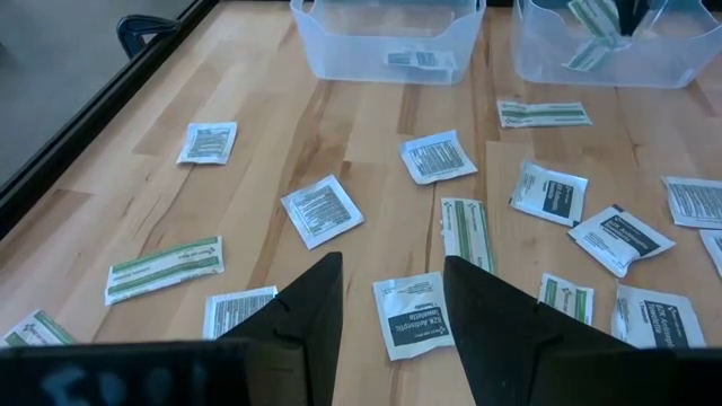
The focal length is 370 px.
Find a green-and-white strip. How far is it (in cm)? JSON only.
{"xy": [188, 261], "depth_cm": 28.6}
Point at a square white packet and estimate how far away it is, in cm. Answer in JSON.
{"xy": [410, 297], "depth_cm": 25.7}
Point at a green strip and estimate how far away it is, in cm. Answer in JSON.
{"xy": [131, 264], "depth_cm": 28.8}
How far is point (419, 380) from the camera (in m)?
0.225
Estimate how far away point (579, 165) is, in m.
0.324
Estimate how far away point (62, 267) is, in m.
0.289
